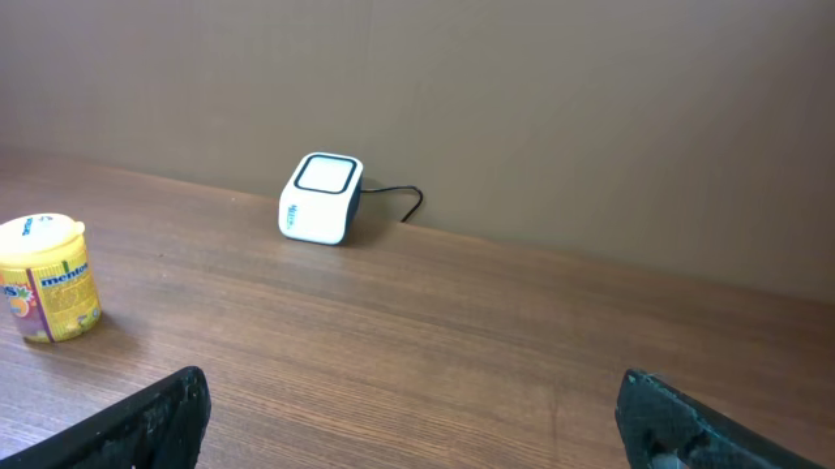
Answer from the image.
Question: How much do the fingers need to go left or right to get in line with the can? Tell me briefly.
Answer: Probably 0.282 m to the left.

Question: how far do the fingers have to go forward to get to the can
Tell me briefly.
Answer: 0.201 m more.

